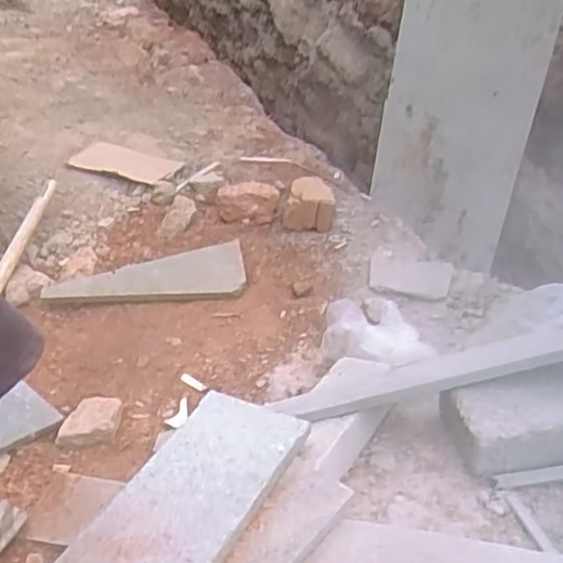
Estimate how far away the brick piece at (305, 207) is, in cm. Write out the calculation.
Endpoints: (308, 176), (308, 230)
Real size ≈ 9.5 cm
Size in the image = 230 − 176 = 54 px
Focal length ≈ 630 px
Distance = focal length × real size ÷ size in the image = 630 × 9.5 ÷ 54 = 110.8 cm
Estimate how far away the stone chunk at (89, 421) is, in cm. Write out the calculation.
Endpoints: (60, 426), (119, 426)
Real size ≈ 6.9 cm
Size in the image = 119 − 60 = 59 px
Distance = focal length × real size ÷ size in the image = 630 × 6.9 ÷ 59 = 73.7 cm
